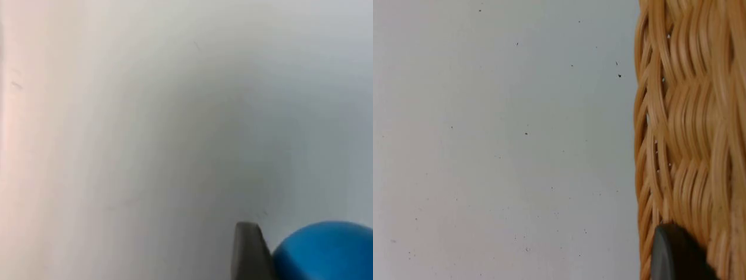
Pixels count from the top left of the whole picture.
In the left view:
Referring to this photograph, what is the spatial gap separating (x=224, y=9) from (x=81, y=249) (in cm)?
18.9

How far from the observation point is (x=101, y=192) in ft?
0.815

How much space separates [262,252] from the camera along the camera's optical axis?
0.310 feet

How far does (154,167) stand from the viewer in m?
0.246

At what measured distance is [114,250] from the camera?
244mm

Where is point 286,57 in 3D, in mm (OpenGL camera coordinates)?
(66, 54, -243)

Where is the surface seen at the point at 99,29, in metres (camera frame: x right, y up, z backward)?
(-0.061, 0.077, -0.257)

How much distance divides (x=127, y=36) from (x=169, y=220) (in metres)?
0.130

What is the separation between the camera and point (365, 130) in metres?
0.235

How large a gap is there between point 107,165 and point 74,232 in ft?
0.170

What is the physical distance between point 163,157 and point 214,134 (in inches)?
1.51

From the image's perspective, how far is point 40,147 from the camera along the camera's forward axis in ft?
0.836

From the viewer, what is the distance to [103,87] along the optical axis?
25.4 centimetres

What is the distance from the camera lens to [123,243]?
0.244 meters

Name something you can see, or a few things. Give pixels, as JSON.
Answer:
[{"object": "ball", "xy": [330, 250]}]
